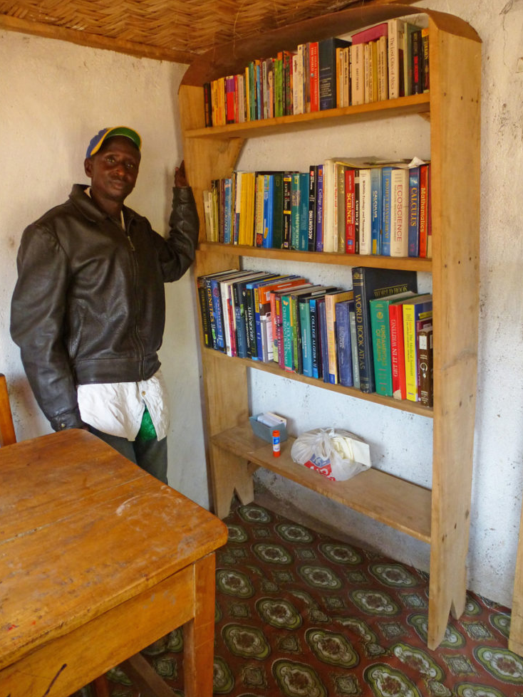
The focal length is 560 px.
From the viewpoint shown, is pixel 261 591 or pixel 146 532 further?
pixel 261 591

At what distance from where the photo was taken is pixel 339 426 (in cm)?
241

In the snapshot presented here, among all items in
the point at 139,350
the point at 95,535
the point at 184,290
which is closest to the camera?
the point at 95,535

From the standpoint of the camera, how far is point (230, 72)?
91.3 inches

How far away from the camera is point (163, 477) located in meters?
2.20

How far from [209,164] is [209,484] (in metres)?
1.55

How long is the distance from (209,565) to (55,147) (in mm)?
1652

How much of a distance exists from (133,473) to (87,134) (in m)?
1.42

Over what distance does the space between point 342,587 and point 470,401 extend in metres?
0.91

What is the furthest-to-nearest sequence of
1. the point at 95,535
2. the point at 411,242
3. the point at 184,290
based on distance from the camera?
the point at 184,290, the point at 411,242, the point at 95,535

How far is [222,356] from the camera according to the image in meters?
2.39

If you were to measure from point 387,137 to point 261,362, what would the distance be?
37.9 inches

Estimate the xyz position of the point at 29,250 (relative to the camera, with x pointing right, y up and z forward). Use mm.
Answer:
(-735, 311, 1768)

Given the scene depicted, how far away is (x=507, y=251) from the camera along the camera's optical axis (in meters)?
1.74

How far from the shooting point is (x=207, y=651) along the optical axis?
47.2 inches

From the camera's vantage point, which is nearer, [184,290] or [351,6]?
[351,6]

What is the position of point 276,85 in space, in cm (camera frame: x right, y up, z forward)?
(5, 92, 195)

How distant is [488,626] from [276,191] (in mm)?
1707

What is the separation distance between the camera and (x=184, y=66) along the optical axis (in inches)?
94.5

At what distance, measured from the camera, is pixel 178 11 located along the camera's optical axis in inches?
71.2

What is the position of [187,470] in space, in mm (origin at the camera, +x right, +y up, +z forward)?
(-364, -600, 2734)

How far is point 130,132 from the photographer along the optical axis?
193cm

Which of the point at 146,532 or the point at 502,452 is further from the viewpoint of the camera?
the point at 502,452
